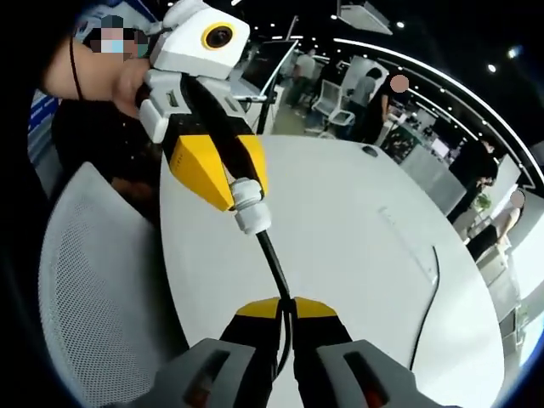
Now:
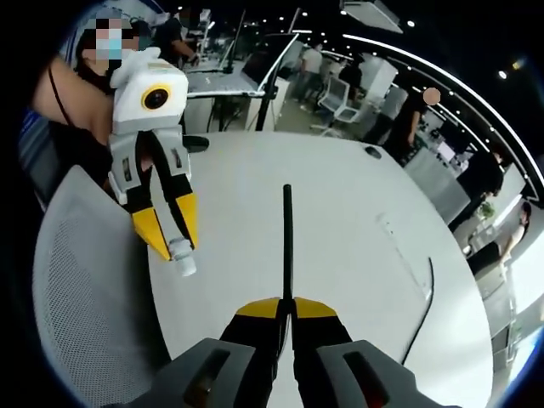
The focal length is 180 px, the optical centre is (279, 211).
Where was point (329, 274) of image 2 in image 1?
[340, 262]
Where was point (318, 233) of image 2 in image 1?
[326, 225]
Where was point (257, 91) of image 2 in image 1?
[260, 96]
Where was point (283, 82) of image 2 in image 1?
[278, 87]
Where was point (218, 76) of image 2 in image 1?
hidden
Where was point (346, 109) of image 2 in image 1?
[340, 112]
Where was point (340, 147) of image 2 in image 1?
[338, 147]
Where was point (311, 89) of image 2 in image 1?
[304, 94]
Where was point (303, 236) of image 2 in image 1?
[314, 229]
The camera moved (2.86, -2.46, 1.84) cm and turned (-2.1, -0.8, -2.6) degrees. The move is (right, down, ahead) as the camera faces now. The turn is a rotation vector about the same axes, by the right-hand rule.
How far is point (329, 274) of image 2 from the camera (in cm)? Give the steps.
In image 1: (340, 262)
Lens distortion: small
With the camera's turn undone = (340, 262) rotated by (2.1, 0.8, 2.6) degrees = (340, 258)
Shift in y = 258 − 274 = -16 px
Pixels from centre = 258 − 211 = 47 px
Depth = (focal length × move down − pixels from centre × move ahead) / shift = (180 × (-2.46) − 47 × 1.84) / (-16) = (-442.8 − 86.48) / (-16) = -529.28 / (-16) = 33.1 cm
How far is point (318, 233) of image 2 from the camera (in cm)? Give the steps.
In image 1: (326, 225)
Lens distortion: small
With the camera's turn undone = (326, 225) rotated by (2.1, 0.8, 2.6) degrees = (328, 221)
Shift in y = 221 − 233 = -12 px
Pixels from centre = 221 − 211 = 10 px
Depth = (focal length × move down − pixels from centre × move ahead) / shift = (180 × (-2.46) − 10 × 1.84) / (-12) = (-442.8 − 18.4) / (-12) = -461.2 / (-12) = 38.4 cm
